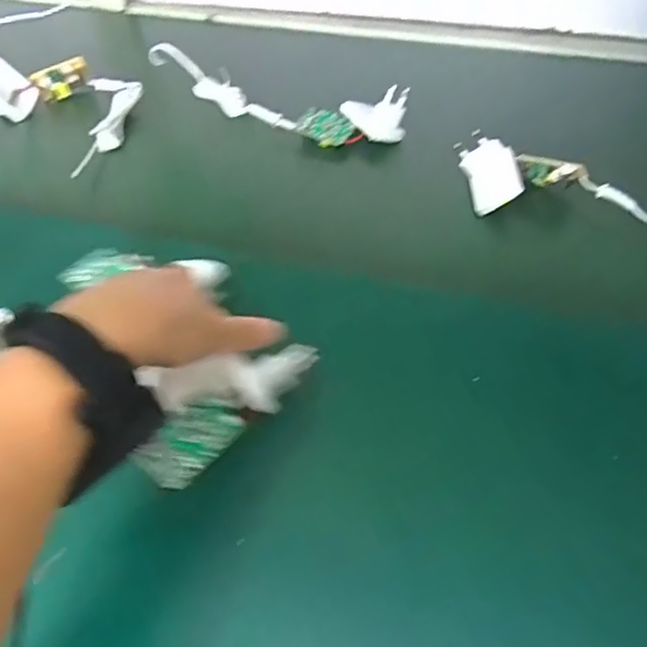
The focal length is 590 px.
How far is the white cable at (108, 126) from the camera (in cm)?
60.2
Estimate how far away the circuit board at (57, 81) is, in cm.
63.5
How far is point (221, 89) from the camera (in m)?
0.60
